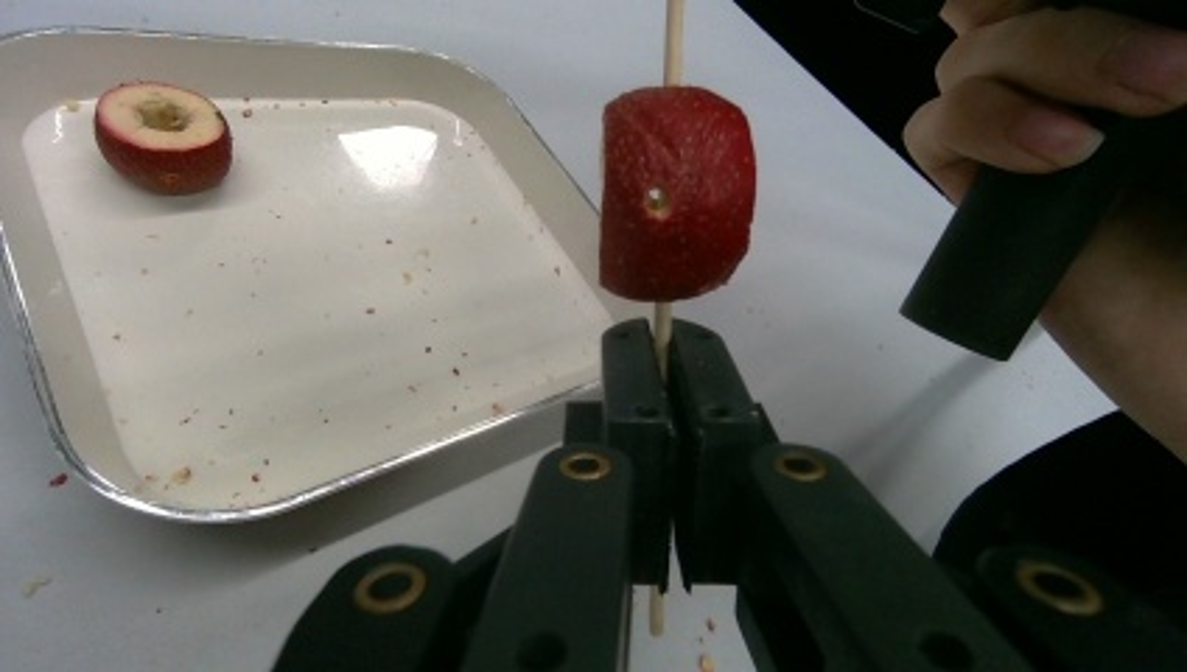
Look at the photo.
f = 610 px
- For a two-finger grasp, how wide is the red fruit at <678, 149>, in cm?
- ~2.1 centimeters
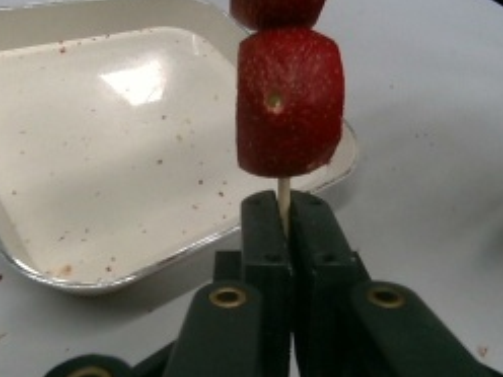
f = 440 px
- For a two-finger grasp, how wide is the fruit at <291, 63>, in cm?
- ~2.0 centimeters
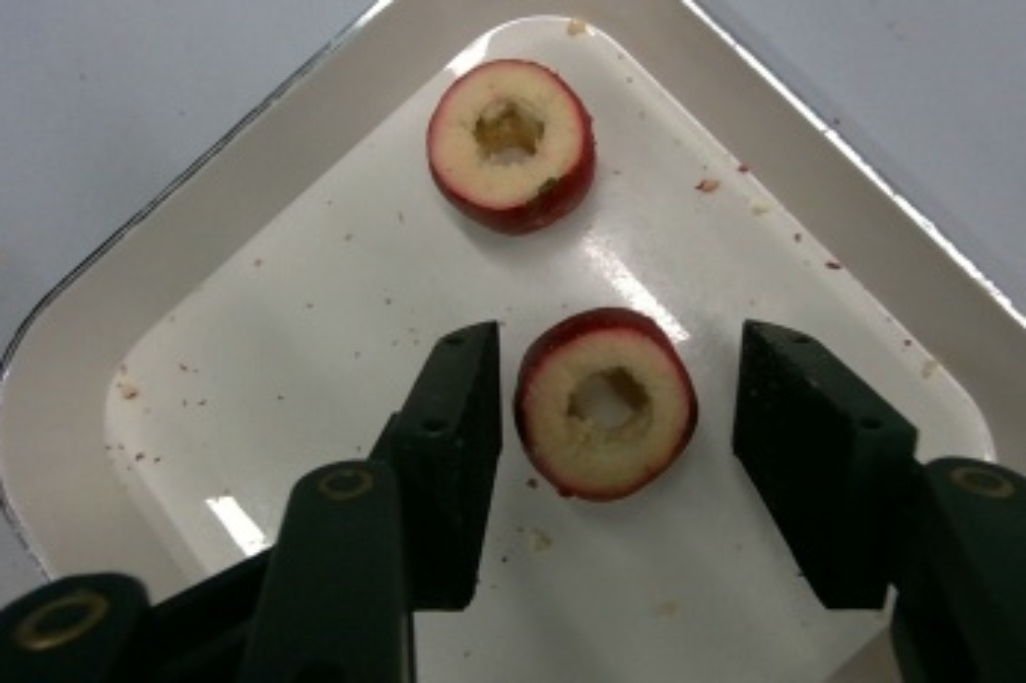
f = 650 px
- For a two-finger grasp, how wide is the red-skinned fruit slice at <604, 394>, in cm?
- ~2.8 centimeters
